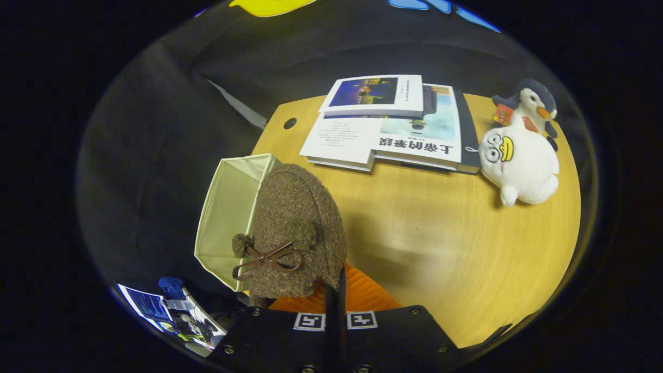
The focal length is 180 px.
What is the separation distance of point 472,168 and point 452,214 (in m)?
0.11

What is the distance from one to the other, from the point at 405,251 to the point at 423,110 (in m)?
0.33

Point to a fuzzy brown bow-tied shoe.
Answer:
(295, 232)

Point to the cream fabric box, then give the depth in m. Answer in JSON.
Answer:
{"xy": [227, 211], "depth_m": 0.396}

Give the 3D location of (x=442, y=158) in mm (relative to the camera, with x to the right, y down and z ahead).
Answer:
(190, -58, 260)

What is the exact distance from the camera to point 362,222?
355 millimetres

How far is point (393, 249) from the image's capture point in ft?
1.00

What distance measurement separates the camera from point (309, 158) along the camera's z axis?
0.42 meters

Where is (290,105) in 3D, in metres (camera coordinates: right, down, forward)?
(-0.173, -0.396, 0.678)

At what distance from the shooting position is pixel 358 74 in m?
0.50

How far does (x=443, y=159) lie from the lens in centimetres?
25.9

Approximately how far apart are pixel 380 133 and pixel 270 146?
41.8 cm

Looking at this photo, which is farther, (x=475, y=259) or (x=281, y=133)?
(x=281, y=133)

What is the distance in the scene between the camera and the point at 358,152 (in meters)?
0.34

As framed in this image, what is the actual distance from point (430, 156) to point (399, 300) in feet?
1.02

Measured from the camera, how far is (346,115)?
39.3cm

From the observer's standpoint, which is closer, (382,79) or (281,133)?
(382,79)

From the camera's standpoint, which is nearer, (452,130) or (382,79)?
(452,130)

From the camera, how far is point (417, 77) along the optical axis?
32.0cm
